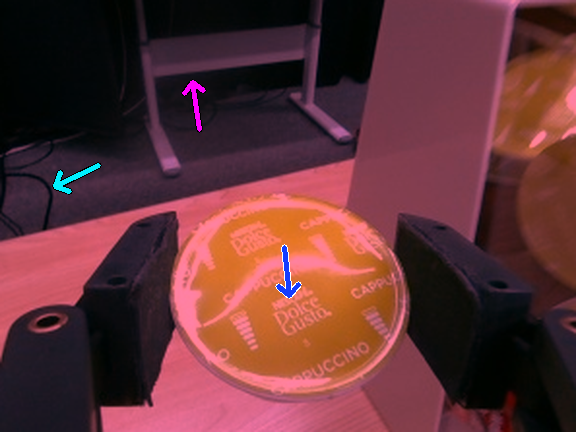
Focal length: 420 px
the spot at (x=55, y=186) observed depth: 146.0 cm.
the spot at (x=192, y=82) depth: 205.8 cm.
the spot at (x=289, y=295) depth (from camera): 8.8 cm.
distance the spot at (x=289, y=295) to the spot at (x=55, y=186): 162.0 cm.
